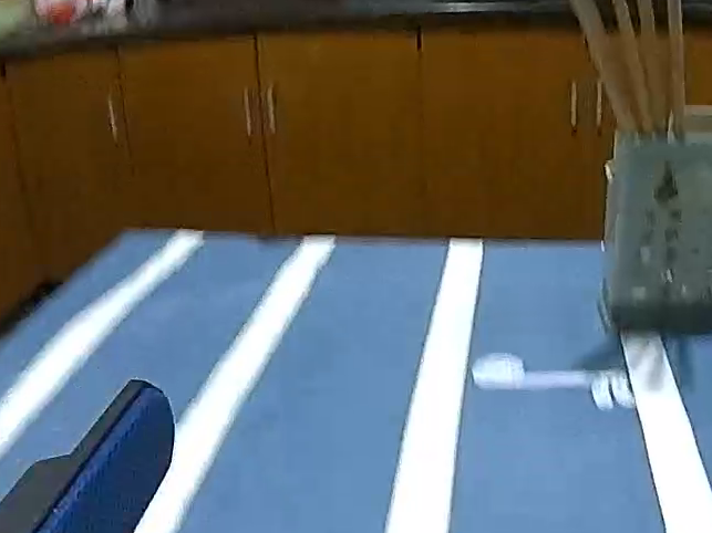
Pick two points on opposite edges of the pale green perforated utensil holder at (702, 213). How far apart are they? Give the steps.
Real size ≈ 15.7 cm
Edge pixels: (700, 331), (710, 107)
Apparent size = √((710 − 700)² + (331 − 107)²) = 224 px
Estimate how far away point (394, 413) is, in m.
0.378
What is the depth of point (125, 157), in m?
1.597
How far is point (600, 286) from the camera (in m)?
0.518
